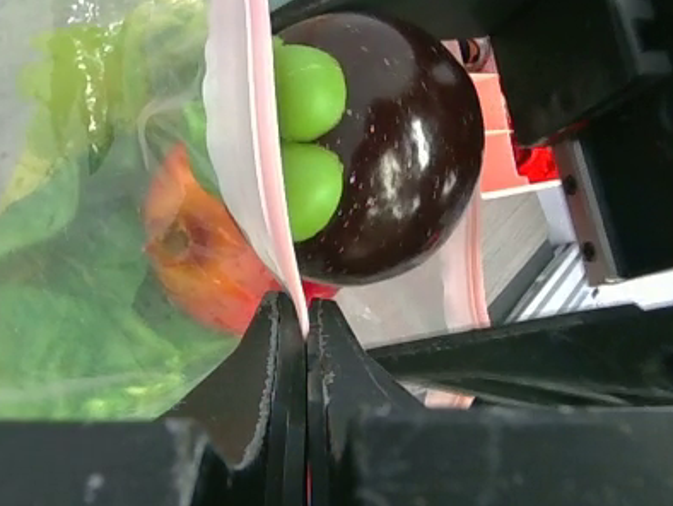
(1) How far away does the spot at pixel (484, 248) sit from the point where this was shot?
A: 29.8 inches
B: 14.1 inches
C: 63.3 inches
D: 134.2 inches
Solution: A
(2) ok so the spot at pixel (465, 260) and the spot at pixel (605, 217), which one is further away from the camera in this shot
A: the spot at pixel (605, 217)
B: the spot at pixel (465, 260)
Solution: B
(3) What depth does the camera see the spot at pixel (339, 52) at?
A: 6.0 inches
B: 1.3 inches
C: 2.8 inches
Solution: A
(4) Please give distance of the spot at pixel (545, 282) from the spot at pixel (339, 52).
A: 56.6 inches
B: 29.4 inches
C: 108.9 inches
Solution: B
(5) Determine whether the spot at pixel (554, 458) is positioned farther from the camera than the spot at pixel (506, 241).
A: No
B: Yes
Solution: A
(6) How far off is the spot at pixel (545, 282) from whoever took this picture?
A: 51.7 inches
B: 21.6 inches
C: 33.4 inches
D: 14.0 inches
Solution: C
